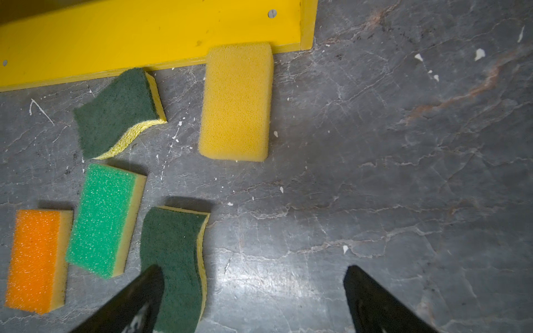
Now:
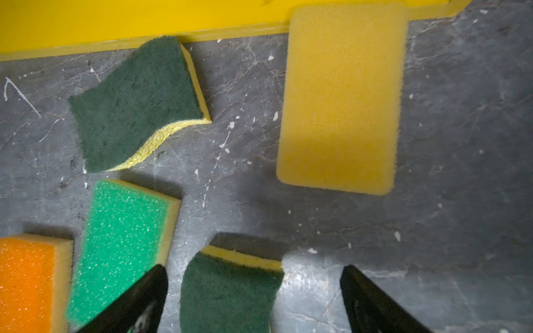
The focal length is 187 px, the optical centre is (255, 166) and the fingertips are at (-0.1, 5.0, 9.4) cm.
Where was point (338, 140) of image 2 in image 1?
[233, 127]
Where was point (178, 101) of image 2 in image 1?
[142, 108]
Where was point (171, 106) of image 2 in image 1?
[137, 111]
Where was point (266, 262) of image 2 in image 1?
[199, 212]
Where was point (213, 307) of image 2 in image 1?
[159, 238]
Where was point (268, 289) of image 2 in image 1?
[193, 223]
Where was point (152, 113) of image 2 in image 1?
[125, 116]
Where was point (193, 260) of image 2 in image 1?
[149, 211]
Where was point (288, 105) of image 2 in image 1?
[205, 107]
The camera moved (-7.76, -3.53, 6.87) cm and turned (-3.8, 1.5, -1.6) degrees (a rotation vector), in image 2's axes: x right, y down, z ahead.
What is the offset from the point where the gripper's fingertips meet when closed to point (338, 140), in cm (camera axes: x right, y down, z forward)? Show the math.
Same point in image 1: (233, 127)
Lens distortion: small
Without the rotation = (233, 127) rotated by (3.8, -1.5, 1.6) degrees = (229, 113)
Disparity in x = 229 - 338 = -109 px
Pixels from centre = 229 - 255 = -26 px
Depth = (focal length * move right - pixels from centre * move ahead) / disparity = (187 * (-7.76) - (-26) * 6.87) / (-109) = (-1451.12 - (-178.62)) / (-109) = -1272.5 / (-109) = 11.7 cm
Right of the camera = (x - centre x) * depth / focal length = (338 - 255) * 11.7 / 187 = 5.2 cm
Down from the camera = (y - centre y) * depth / focal length = (140 - 166) * 11.7 / 187 = -1.6 cm
Offset = (right, down, depth) - fingertips = (5.2, -1.6, 11.7) - (-0.1, 5.0, 9.4) = (5.3, -6.6, 2.3) cm
If I closed now, would that point be between the fingertips? no
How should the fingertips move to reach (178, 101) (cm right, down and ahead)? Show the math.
Same point in image 1: (142, 108)
Lens distortion: small
Without the rotation = (142, 108) rotated by (3.8, -1.5, 1.6) degrees = (134, 90)
Disparity in x = 134 - 178 = -44 px
Pixels from centre = 134 - 255 = -121 px
Depth = (focal length * move right - pixels from centre * move ahead) / disparity = (187 * (-7.76) - (-121) * 6.87) / (-44) = (-1451.12 - (-831.27)) / (-44) = -619.85 / (-44) = 14.1 cm
Right of the camera ~ -5.7 cm
Down from the camera ~ -4.6 cm
Offset = (right, down, depth) - fingertips = (-5.7, -4.6, 14.1) - (-0.1, 5.0, 9.4) = (-5.6, -9.6, 4.7) cm
If I closed now, would that point be between the fingertips? no
